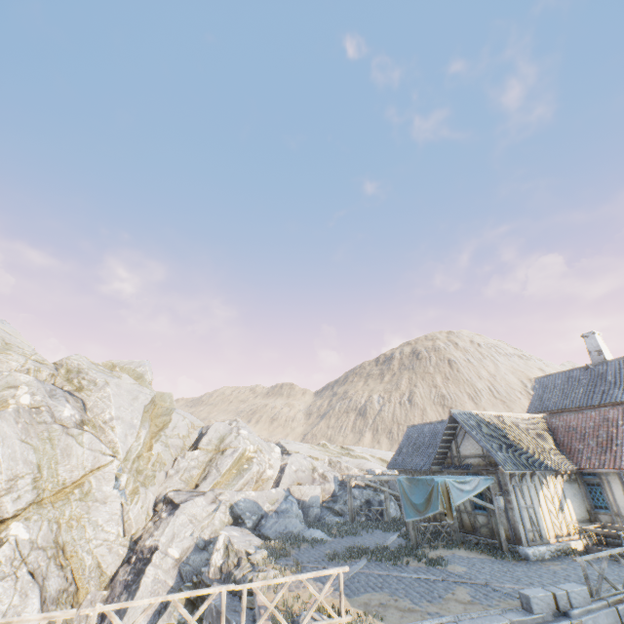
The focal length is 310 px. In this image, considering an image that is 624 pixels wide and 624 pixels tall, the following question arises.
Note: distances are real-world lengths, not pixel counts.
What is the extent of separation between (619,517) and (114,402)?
29.8 metres

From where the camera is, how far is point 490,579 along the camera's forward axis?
11195 mm

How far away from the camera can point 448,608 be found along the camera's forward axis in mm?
9078

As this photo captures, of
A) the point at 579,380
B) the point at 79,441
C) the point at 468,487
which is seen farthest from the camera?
the point at 579,380

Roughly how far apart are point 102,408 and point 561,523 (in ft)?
90.4

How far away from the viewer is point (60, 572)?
14930 millimetres

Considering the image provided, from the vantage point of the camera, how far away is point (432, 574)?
465 inches

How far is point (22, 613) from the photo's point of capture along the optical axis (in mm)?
13125

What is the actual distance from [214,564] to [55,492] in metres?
9.75

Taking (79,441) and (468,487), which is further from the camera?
(79,441)

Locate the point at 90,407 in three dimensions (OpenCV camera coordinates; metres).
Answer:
(-15.32, 6.57, 21.55)

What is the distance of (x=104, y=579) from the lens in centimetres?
1594

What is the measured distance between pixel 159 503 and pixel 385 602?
16.1m

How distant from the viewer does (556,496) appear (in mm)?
15523

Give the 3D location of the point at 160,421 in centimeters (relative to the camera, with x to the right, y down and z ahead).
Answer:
(-1267, 917, 2608)

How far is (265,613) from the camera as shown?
23.8ft

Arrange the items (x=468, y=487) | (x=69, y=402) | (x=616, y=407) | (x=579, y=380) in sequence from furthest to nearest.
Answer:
(x=579, y=380)
(x=69, y=402)
(x=616, y=407)
(x=468, y=487)

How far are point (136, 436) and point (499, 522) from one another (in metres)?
22.3

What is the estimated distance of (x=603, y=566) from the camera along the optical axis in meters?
9.66

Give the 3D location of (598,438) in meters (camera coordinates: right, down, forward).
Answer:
(15.19, 6.70, 16.56)

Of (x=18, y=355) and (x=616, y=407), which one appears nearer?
(x=616, y=407)

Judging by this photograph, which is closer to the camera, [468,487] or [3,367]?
[468,487]

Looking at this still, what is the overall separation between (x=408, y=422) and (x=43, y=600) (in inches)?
2904
